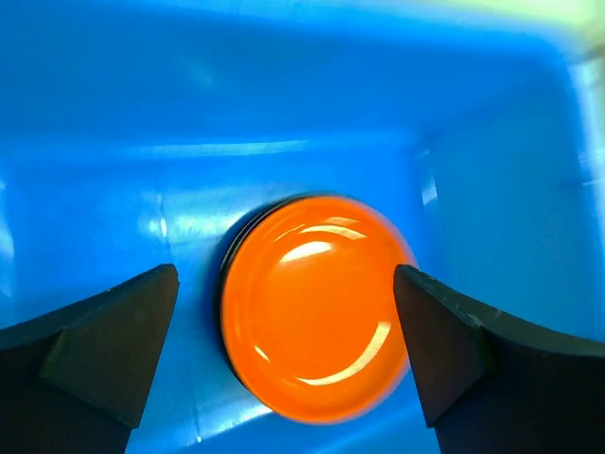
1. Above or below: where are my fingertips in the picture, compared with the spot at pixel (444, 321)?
Above.
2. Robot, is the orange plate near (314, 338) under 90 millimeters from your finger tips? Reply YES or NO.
NO.
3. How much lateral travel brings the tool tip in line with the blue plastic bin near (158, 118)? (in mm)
76 millimeters left.
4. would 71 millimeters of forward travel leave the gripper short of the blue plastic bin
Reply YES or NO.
YES.
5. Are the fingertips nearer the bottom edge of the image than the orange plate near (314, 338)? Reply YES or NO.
NO.
